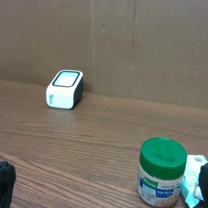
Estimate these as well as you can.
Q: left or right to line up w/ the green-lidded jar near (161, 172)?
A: right
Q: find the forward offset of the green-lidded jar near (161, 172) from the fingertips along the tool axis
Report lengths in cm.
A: approx. 11.5cm
